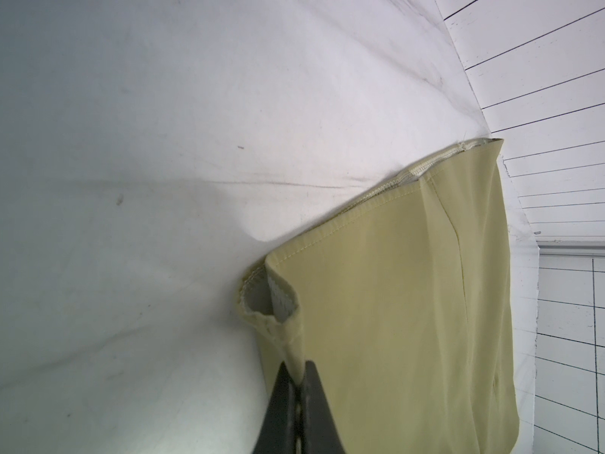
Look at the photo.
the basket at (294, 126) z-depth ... Not in the image.
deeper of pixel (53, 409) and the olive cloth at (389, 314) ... The olive cloth at (389, 314).
